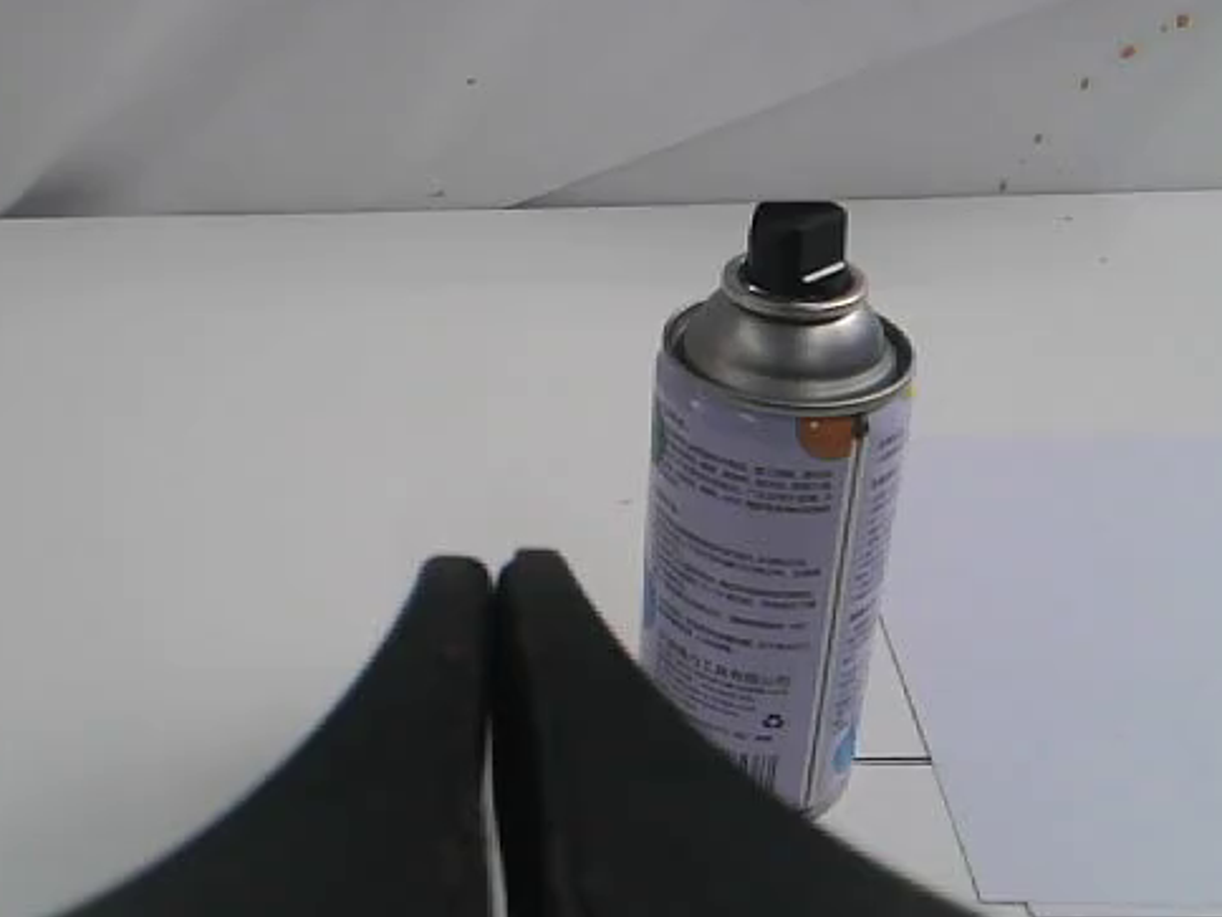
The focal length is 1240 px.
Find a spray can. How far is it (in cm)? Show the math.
Position in the image: (781, 380)
Endpoints: (649, 490), (893, 515)
Span in the image = √((893 - 649)² + (515 - 490)²) = 245 px
Actual span ≈ 5.6 cm
Distance from the camera = focal length · actual span / span in the image = 1240 · 5.6 / 245 = 28.3 cm
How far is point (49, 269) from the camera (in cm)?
64.0
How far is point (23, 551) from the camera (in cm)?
43.9
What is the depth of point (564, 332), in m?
0.571
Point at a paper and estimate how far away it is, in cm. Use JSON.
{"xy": [1089, 594], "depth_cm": 40.9}
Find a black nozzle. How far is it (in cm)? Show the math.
Position in the image: (799, 238)
Endpoints: (748, 251), (844, 251)
Span in the image = 844 - 748 = 96 px
Actual span ≈ 2.0 cm
Distance from the camera = focal length · actual span / span in the image = 1240 · 2.0 / 96 = 25.8 cm
